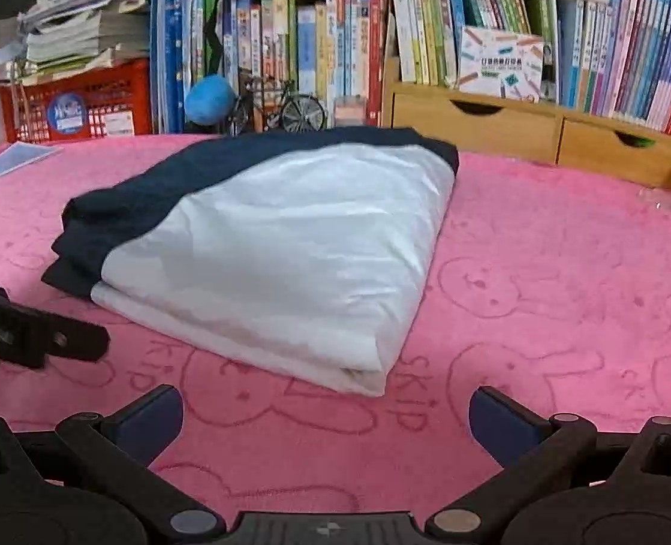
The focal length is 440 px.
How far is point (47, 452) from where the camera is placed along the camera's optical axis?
0.069 m

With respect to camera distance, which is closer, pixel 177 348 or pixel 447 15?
pixel 177 348

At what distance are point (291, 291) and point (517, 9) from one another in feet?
1.856

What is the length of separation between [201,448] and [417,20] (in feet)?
2.013

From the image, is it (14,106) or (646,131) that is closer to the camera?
(646,131)

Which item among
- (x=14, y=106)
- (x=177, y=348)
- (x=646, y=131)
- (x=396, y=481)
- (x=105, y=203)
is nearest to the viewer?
(x=396, y=481)

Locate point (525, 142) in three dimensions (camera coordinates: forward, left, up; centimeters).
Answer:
(55.2, -25.5, 17.5)

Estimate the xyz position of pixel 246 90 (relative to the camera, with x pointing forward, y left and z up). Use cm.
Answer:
(62.3, 13.1, 27.1)

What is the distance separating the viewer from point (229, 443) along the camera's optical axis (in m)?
0.182

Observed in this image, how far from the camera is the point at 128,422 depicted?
89 millimetres

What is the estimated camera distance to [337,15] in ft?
1.849

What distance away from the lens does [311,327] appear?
20.9cm

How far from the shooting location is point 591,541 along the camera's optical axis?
0.046 meters

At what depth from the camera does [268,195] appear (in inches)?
12.22

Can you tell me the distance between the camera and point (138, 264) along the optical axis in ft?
0.787

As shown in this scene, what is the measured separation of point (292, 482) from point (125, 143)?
1.977 ft

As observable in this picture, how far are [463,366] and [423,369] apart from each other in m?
0.022

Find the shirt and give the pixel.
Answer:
(270, 254)
